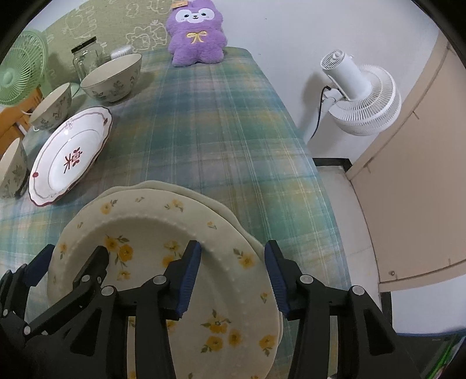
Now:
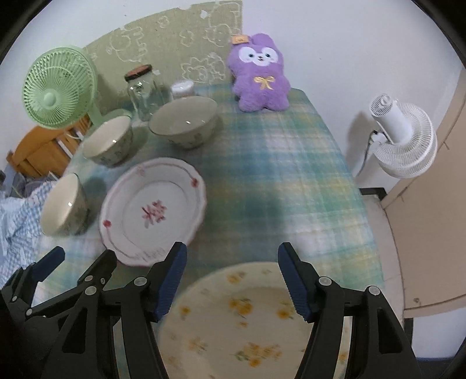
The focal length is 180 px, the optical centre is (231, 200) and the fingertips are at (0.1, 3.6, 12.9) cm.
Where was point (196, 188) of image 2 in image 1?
[105, 126]
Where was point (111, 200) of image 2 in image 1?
[42, 154]
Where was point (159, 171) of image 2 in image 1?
[82, 122]
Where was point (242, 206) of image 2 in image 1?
[149, 139]
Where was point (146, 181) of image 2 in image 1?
[72, 134]
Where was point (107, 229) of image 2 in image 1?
[34, 179]
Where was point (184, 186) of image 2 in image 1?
[99, 129]
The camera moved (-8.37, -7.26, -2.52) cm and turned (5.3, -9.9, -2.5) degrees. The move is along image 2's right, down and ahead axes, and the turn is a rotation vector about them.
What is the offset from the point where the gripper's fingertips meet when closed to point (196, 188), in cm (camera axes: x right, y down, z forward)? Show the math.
In image 1: (105, 126)
Lens distortion: too large to triangulate
Estimated depth: about 24.4 cm
Right of the camera = (x - centre x) * depth / focal length = (196 - 231) * 24.4 / 180 = -4.7 cm
Down from the camera = (y - centre y) * depth / focal length = (188 - 200) * 24.4 / 180 = -1.6 cm
Offset = (right, down, depth) - fingertips = (-4.7, -1.6, 24.4) - (0.1, 3.6, 12.9) = (-4.8, -5.2, 11.5) cm
If I closed now, would that point be between the fingertips? no
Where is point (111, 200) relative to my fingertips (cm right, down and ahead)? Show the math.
In image 1: (42, 154)
Lens distortion: too large to triangulate
Estimated depth: about 24.6 cm
Right of the camera: about -19.6 cm
Down from the camera: about 0.0 cm
Offset = (right, down, depth) - fingertips = (-19.6, 0.0, 24.6) - (0.1, 3.6, 12.9) = (-19.7, -3.6, 11.7) cm
If I closed now, would that point be between the fingertips? no
